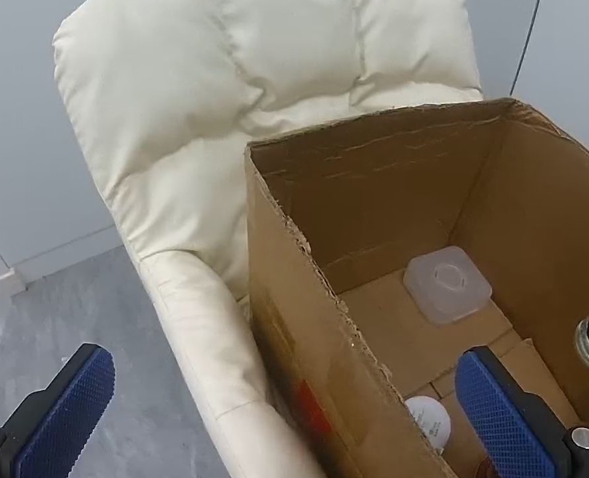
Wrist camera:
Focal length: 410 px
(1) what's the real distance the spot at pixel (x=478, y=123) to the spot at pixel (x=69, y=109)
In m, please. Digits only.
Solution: 0.357
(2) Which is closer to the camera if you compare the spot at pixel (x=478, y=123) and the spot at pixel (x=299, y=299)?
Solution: spot at pixel (x=299, y=299)
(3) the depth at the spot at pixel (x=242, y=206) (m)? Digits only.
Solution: 0.375
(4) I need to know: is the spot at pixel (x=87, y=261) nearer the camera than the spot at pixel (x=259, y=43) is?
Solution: No.
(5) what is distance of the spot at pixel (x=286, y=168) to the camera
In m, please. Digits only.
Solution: 0.269
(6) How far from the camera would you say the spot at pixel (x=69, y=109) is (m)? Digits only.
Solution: 0.291
